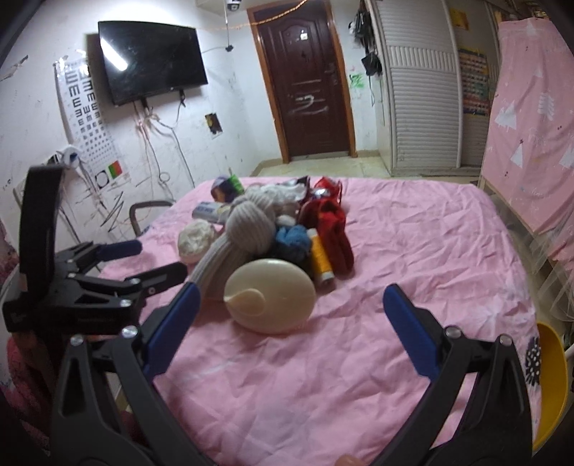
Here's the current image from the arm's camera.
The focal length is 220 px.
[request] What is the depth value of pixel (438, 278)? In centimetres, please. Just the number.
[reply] 16.4
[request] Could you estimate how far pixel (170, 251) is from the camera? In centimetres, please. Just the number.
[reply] 28.5
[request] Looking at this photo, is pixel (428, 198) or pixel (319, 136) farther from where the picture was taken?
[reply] pixel (319, 136)
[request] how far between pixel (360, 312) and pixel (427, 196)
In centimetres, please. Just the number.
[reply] 20.7
